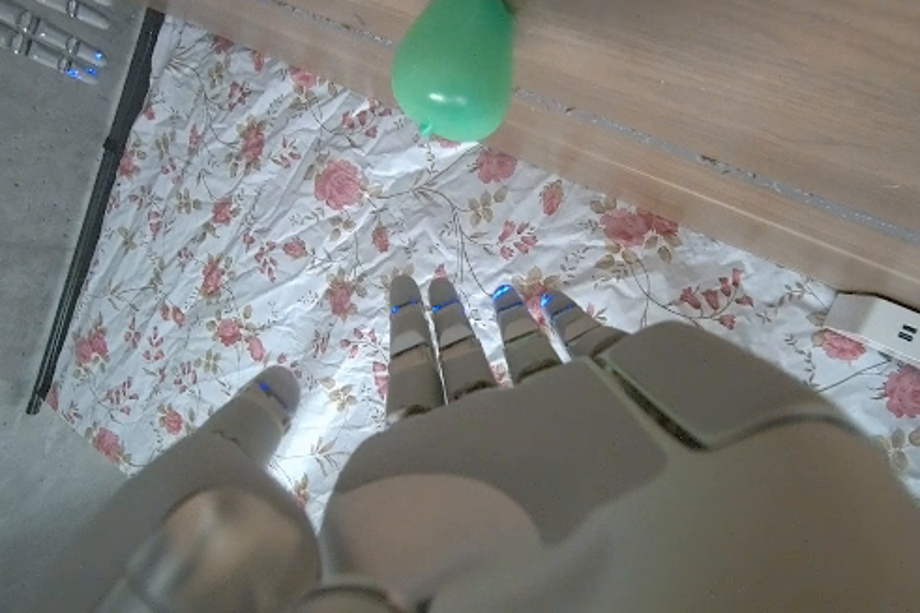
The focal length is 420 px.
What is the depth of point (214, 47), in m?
0.790
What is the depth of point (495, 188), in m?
0.624
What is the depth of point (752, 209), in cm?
37.8
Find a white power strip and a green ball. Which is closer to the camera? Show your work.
White power strip: at (896, 330), depth ≈ 45.4 cm
Green ball: at (452, 68), depth ≈ 22.1 cm
Comparison: 22.1 < 45.4
Closer: green ball
